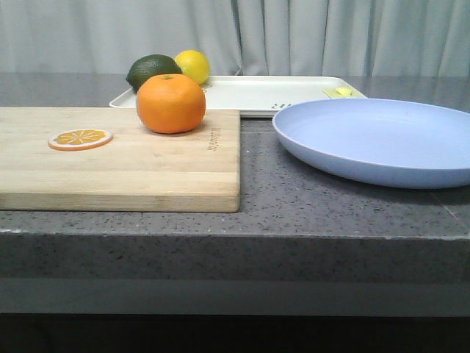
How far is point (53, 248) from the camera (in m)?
0.250
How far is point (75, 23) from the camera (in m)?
0.796
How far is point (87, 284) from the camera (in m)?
0.285
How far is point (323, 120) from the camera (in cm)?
44.9
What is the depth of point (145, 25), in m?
0.801
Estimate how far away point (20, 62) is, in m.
0.834
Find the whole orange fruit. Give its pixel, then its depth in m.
(167, 104), 0.356 m
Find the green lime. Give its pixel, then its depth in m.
(145, 67), 0.585 m
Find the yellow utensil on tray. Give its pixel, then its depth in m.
(340, 92), 0.604 m
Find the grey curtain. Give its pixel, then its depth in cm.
(37, 37), 80.4 cm
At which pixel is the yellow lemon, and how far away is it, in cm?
(193, 64), 64.1 cm
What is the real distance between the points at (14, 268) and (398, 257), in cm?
27.0
